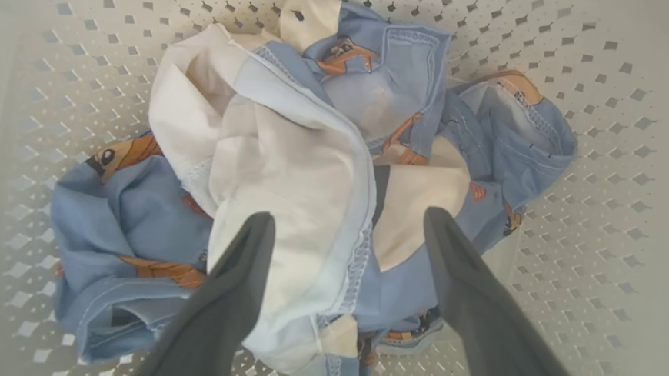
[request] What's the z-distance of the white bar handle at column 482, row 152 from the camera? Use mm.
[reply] Can't see any white bar handle.
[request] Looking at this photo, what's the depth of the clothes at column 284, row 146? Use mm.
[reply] 144
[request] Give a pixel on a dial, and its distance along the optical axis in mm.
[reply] No dial in this image.
